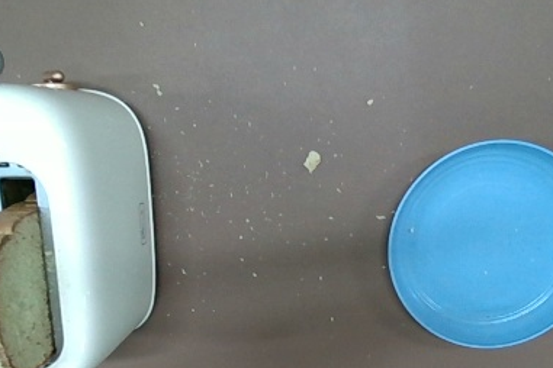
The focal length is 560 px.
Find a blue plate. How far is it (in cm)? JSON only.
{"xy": [497, 231], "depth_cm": 53.7}
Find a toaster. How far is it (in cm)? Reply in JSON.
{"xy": [51, 141], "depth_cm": 37.3}
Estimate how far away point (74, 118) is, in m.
0.398
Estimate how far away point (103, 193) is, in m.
0.419
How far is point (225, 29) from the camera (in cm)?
50.0
